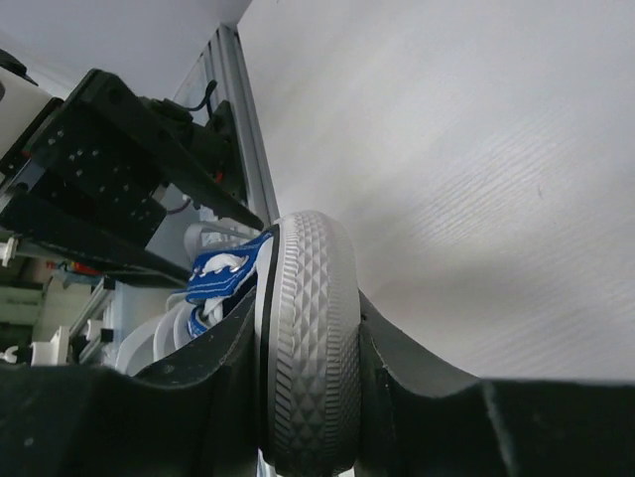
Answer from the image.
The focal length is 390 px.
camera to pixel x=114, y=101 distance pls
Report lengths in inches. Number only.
8.3
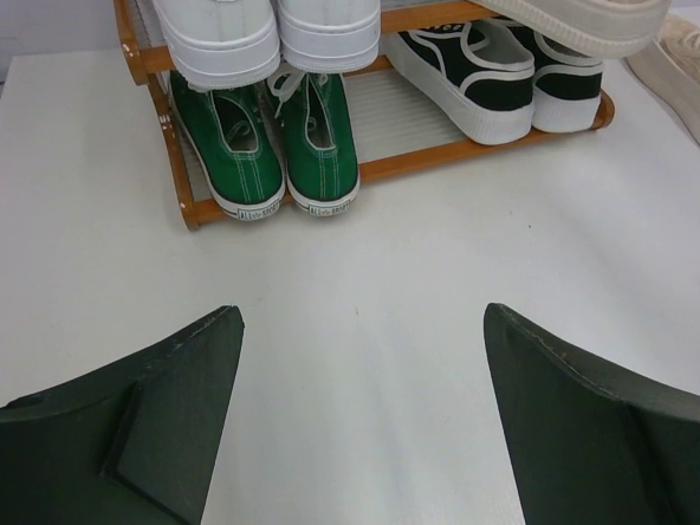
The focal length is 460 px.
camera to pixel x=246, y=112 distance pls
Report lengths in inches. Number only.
16.2
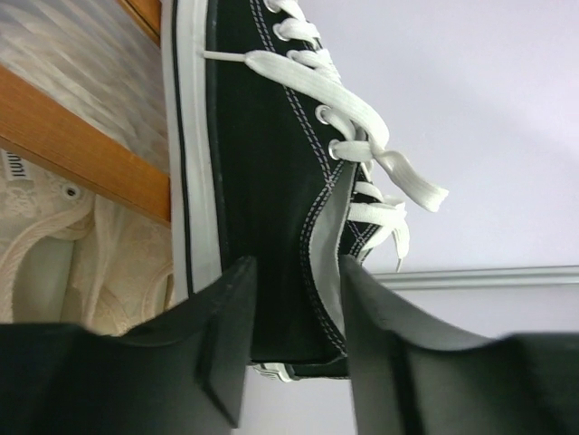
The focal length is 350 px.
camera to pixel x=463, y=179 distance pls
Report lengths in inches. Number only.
17.2
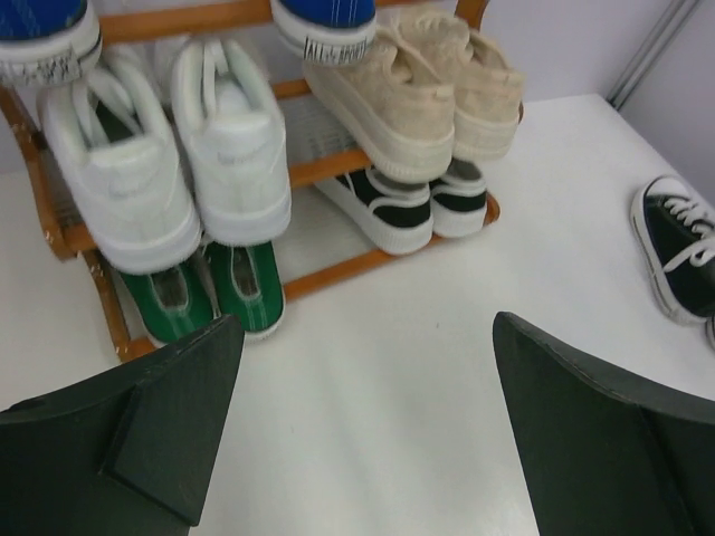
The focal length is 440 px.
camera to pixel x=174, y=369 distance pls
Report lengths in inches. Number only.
3.9
